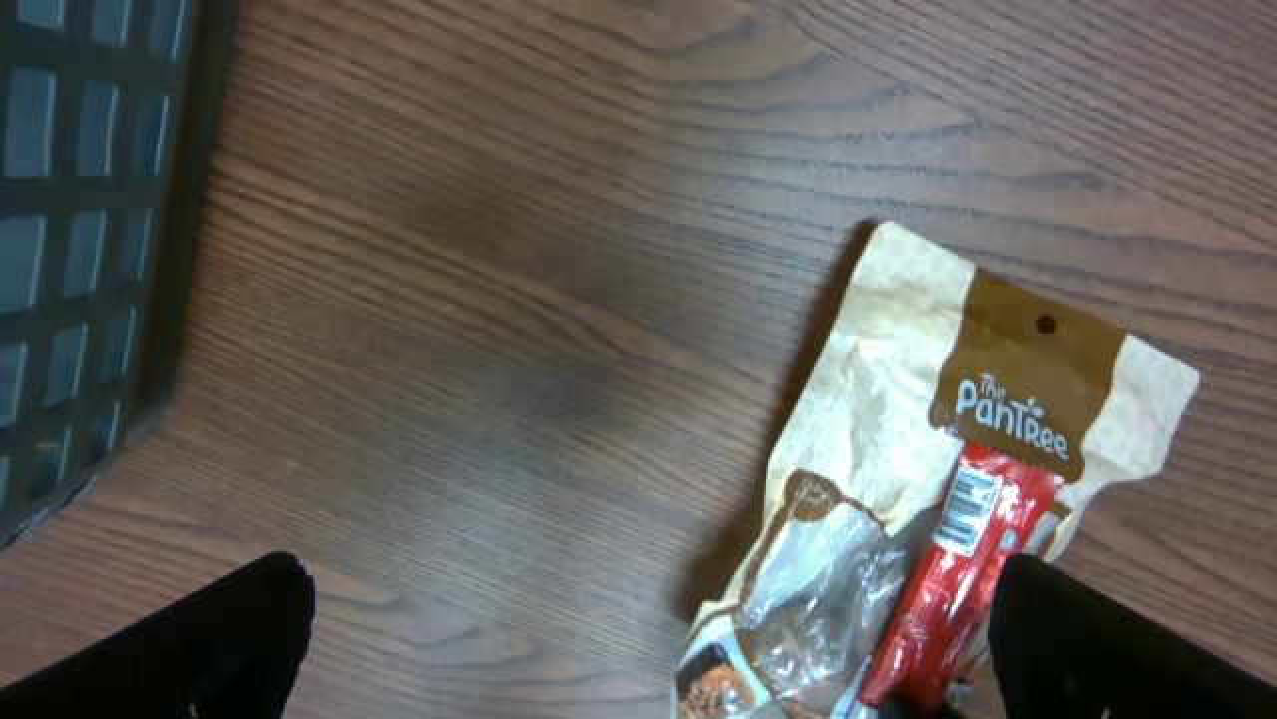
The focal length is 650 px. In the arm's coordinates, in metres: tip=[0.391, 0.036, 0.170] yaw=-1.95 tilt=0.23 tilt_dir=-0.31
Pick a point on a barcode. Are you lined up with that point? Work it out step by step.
Barcode: at (972, 496)
Going straight down, the gripper lands at: (645, 348)
Gap right in the picture ≈ 0.128 m
Gap up in the picture ≈ -0.050 m
Picture right, in the arm's axes = (cos(yaw), sin(yaw)) = (cos(-1.95), sin(-1.95)) = (-0.370, -0.929)
Picture up, in the arm's axes = (-sin(yaw), cos(yaw)) = (0.929, -0.370)
Move = gap right × picture right + gap up × picture up = 0.128 × (-0.370, -0.929) + (-0.050) × (0.929, -0.370) = (-0.094, -0.100) m
Goal = tip + move = (0.391, 0.036) + (-0.094, -0.100) = (0.297, -0.064) m
Distance to move = √((-0.094)² + (-0.100)²) = 0.137 m
Lined up (within 0.02 m)? 0.137 ≥ 0.02, so no
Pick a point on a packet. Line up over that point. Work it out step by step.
Packet: at (968, 372)
Going straight down, the gripper lands at: (645, 348)
Gap right in the picture ≈ 0.125 m
Gap up in the picture ≈ -0.003 m
Picture right, in the arm's axes = (cos(yaw), sin(yaw)) = (cos(-1.95), sin(-1.95)) = (-0.370, -0.929)
Picture up, in the arm's axes = (-sin(yaw), cos(yaw)) = (0.929, -0.370)
Move = gap right × picture right + gap up × picture up = 0.125 × (-0.370, -0.929) + (-0.003) × (0.929, -0.370) = (-0.049, -0.115) m
Goal = tip + move = (0.391, 0.036) + (-0.049, -0.115) = (0.342, -0.079) m
Distance to move = √((-0.049)² + (-0.115)²) = 0.125 m
Lined up before the move (within 0.02 m)? 0.125 ≥ 0.02, so no
